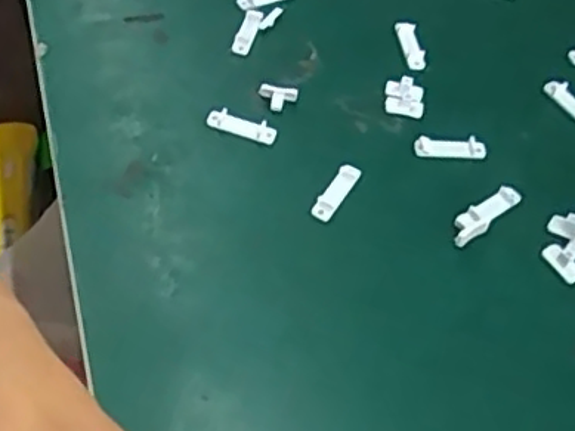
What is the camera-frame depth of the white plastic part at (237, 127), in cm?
43.3
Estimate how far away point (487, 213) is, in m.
0.401
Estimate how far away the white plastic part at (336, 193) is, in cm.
40.9
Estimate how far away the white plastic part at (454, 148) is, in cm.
43.1
